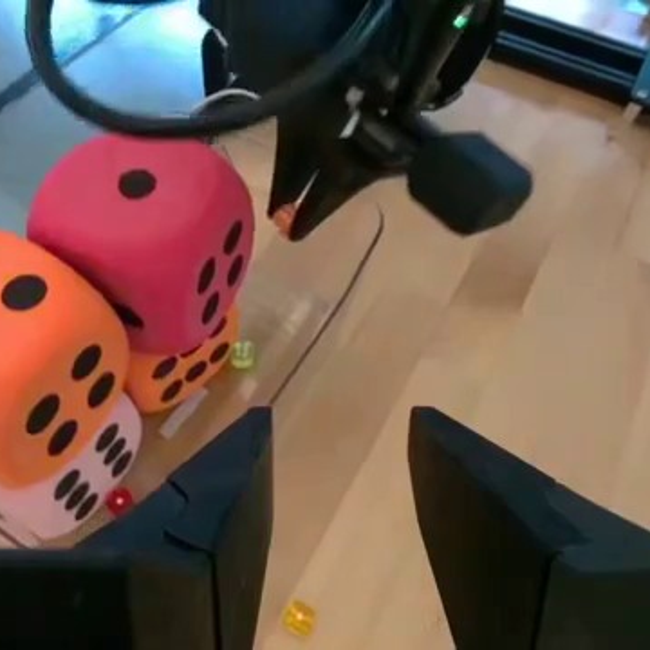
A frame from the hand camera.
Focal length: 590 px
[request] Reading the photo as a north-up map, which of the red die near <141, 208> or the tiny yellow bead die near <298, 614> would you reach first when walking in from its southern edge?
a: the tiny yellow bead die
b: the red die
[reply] a
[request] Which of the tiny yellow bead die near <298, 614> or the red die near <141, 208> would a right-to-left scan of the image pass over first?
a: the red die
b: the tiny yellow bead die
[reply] b
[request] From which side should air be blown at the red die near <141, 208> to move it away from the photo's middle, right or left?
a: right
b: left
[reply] a
